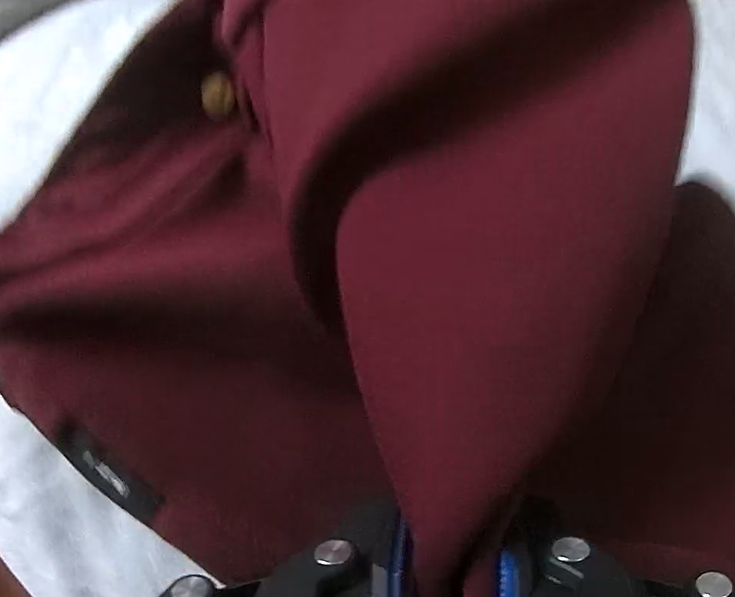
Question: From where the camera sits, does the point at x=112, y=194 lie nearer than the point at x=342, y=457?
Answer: No.

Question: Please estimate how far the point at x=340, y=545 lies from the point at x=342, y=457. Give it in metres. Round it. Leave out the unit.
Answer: 0.09

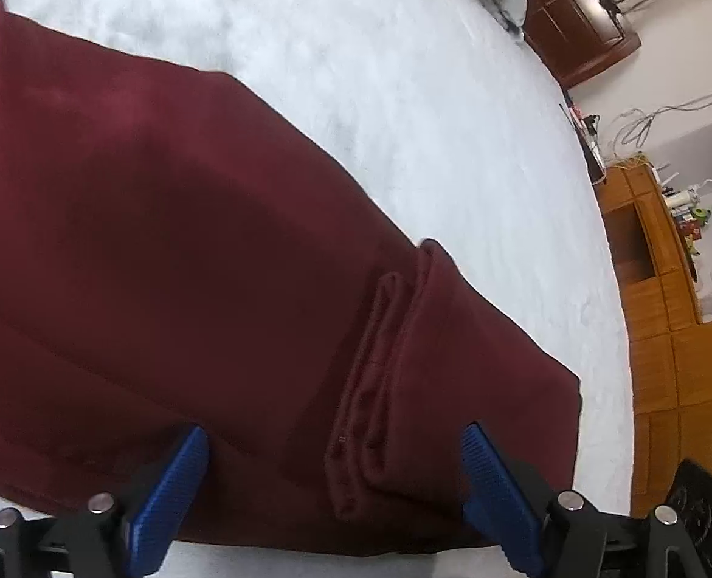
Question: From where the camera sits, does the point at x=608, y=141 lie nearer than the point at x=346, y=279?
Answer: No.

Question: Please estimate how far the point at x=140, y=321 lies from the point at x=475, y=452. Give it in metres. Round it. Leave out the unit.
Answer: 0.12

